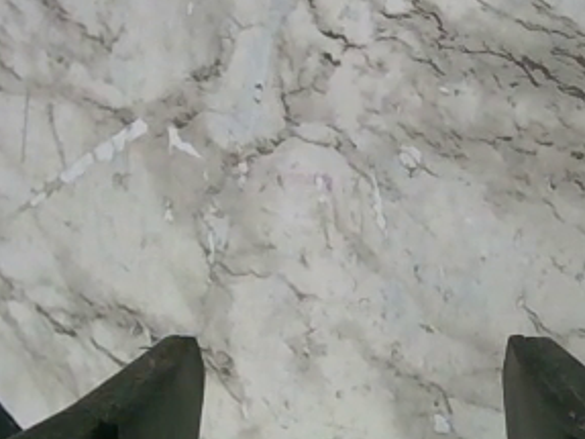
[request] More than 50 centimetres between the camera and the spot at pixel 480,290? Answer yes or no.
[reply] no
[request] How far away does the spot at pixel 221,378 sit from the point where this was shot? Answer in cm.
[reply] 30.8 centimetres
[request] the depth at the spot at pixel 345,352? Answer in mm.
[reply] 265 millimetres
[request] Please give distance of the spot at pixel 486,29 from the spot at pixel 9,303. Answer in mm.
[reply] 272 millimetres
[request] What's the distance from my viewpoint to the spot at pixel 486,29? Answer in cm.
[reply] 21.5 centimetres
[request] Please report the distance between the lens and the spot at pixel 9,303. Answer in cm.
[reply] 40.8 centimetres
